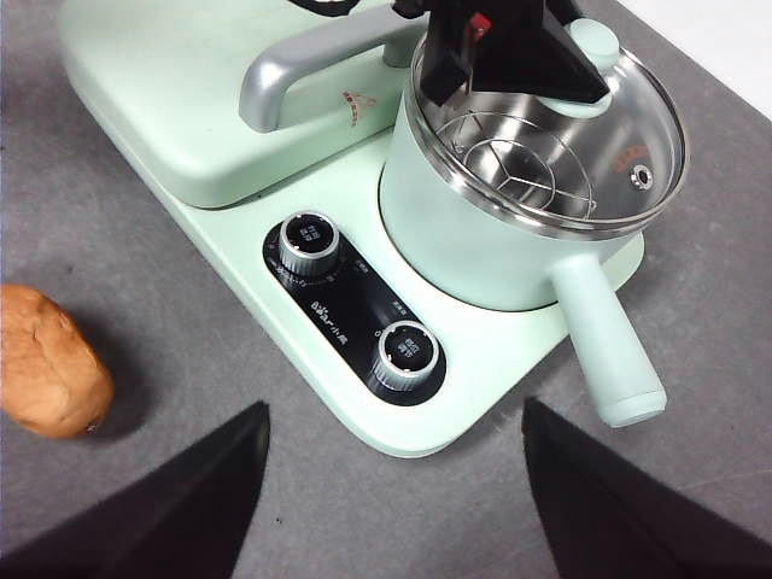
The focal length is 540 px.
If someone pokes the right side of the chrome handle from the camera's perspective, does it slide farther or closer with respect to the potato?
=> closer
Which way would a fan aimed from the potato at the knob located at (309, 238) push the air, left or right as seen by the camera?
=> right
Cropping slivers off the image's lower edge, which object is lost sooner, the potato or the knob?
=> the potato
